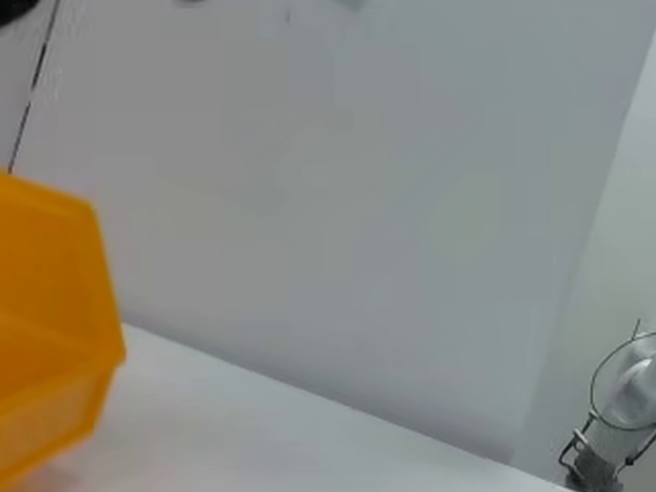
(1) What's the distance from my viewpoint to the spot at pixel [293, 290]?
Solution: About 865 millimeters
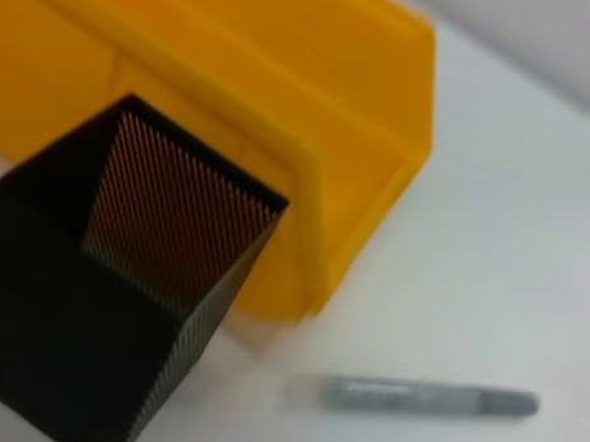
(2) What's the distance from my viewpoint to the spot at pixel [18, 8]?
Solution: About 329 millimeters
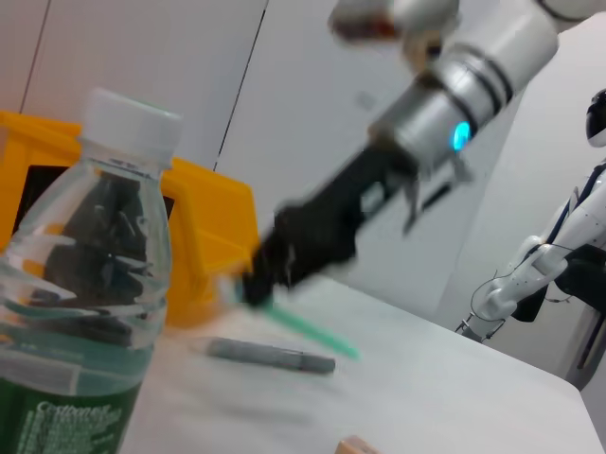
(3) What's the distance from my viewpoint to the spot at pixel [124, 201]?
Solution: About 194 millimeters
